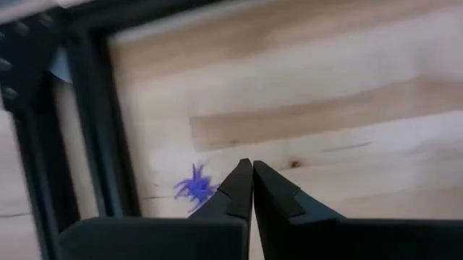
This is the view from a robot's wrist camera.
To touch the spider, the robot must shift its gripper four centimetres to the left, four centimetres down and four centimetres forward.
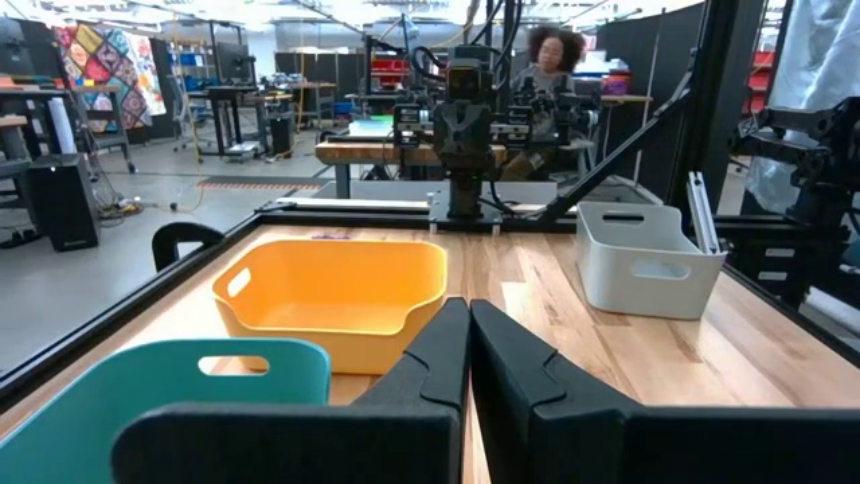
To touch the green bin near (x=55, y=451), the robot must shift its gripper twenty-one centimetres to the left, thirteen centimetres down and eight centimetres forward.
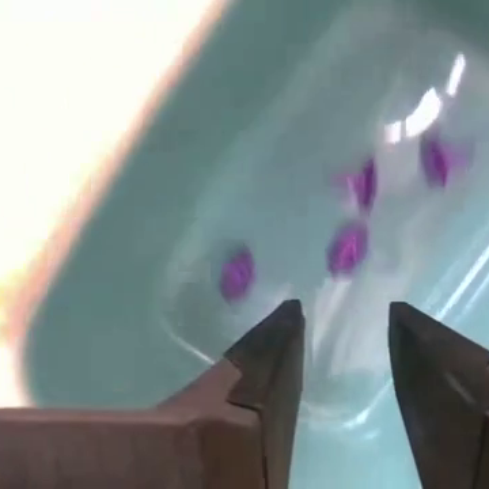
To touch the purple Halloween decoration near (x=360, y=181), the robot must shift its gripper one centimetre to the right, two centimetres up and nine centimetres forward.
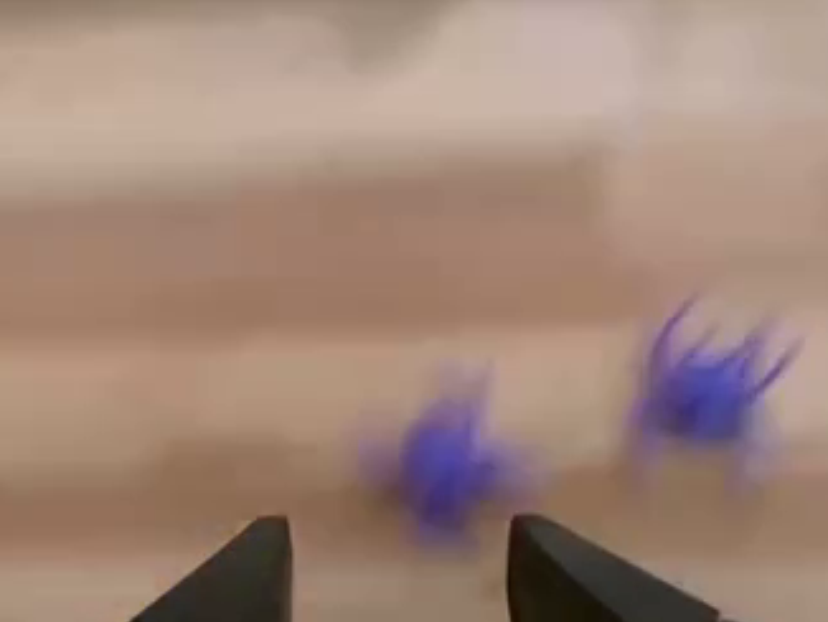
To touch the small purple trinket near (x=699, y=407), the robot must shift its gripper six centimetres to the right, zero centimetres up and five centimetres forward.
